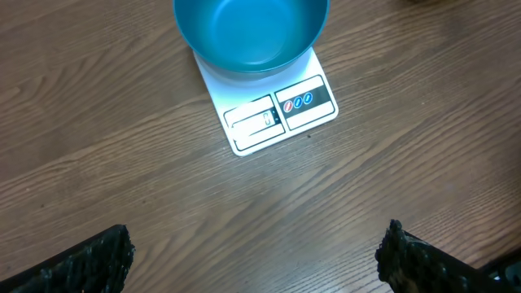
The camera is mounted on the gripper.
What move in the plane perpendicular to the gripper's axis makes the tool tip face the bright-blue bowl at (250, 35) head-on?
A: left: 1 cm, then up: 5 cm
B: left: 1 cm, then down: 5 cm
A
